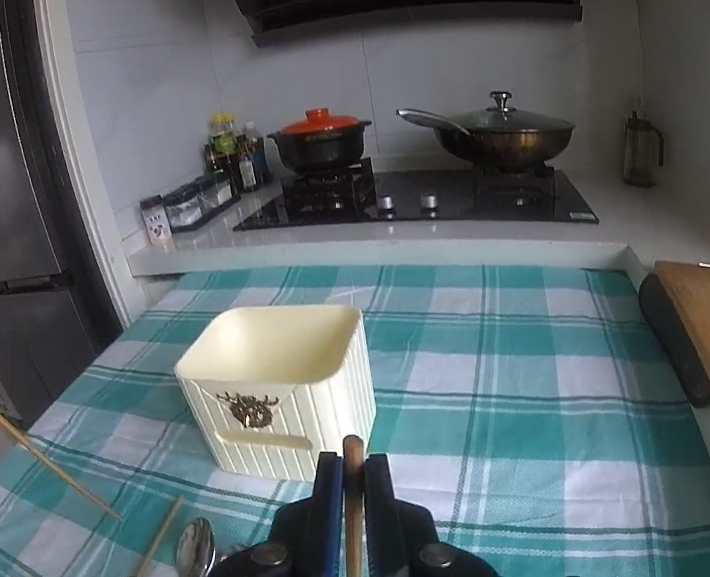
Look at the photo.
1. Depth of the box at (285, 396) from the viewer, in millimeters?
I'd say 356 millimeters.
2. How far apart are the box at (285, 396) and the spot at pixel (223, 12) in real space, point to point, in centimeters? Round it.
It comes to 133 centimeters.
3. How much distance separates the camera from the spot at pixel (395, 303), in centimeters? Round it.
It's about 69 centimeters away.
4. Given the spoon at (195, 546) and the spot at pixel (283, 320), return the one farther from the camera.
The more distant is the spot at pixel (283, 320).
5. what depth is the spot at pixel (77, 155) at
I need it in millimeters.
Depth: 796 millimeters.
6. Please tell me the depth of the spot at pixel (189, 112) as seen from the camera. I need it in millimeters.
1182 millimeters or so.
